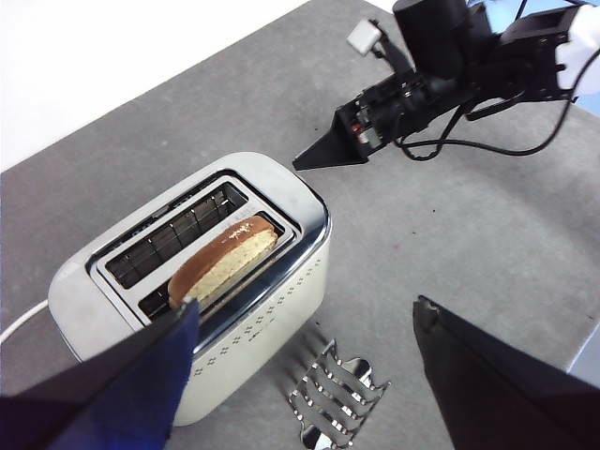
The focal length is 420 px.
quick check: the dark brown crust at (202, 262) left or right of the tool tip Left
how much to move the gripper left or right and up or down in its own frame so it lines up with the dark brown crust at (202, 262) 8.0cm to the left; 6.9cm down
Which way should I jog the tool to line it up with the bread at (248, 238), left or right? Left
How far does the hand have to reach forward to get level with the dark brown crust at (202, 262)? 18.1cm
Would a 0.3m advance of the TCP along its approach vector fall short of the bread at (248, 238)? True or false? False
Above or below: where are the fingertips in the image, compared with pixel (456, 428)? Above
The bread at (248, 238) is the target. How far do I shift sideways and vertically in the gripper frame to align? 4.7cm to the left; 5.9cm down
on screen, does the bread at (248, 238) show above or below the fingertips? Above
